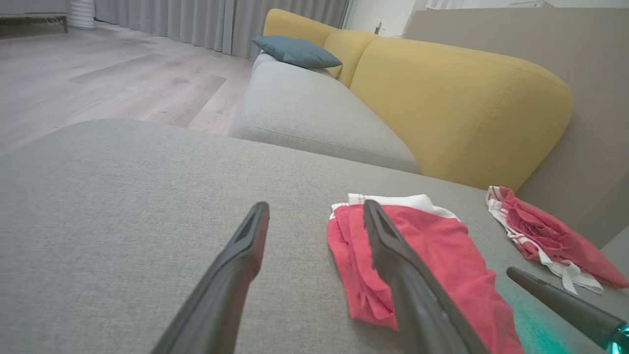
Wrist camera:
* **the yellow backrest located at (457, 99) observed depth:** 0.7 m
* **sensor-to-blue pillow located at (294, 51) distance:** 1.5 m
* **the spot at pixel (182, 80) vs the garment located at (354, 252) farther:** the spot at pixel (182, 80)
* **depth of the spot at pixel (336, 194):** 0.3 m
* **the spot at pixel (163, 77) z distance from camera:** 1.7 m
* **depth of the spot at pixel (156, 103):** 1.3 m
